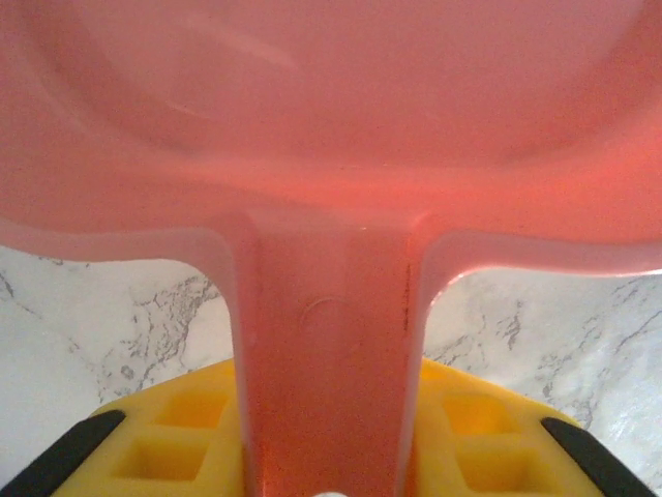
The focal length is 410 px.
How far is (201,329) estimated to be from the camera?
0.11 metres

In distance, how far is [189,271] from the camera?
0.10m

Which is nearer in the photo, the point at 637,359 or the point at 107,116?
the point at 107,116

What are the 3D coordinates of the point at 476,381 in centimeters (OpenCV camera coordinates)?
(2.7, 2.5, 7.5)

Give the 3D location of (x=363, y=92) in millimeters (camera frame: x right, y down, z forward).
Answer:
(7, -30, 79)

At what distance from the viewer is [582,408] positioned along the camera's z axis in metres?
0.12

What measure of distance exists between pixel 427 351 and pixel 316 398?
0.199 feet

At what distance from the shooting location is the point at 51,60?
7.5 centimetres

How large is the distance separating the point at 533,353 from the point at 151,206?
0.346ft

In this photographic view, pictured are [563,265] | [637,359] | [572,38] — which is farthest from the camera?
[637,359]

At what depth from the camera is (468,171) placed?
0.08 m

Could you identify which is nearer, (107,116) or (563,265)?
(563,265)

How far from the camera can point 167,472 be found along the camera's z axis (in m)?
0.06

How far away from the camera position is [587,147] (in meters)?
0.08

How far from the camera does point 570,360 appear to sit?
0.376ft

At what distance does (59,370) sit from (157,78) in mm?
97

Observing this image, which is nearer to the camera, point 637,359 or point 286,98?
point 286,98

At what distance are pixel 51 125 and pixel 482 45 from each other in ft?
0.27

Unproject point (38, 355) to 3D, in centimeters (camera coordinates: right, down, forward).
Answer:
(-8.8, 3.3, 12.1)

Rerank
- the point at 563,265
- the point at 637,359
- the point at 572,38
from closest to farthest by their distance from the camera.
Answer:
the point at 563,265, the point at 572,38, the point at 637,359

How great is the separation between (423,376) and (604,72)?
66mm

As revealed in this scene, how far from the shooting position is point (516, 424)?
0.06m

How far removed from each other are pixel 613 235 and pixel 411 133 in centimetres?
4.1
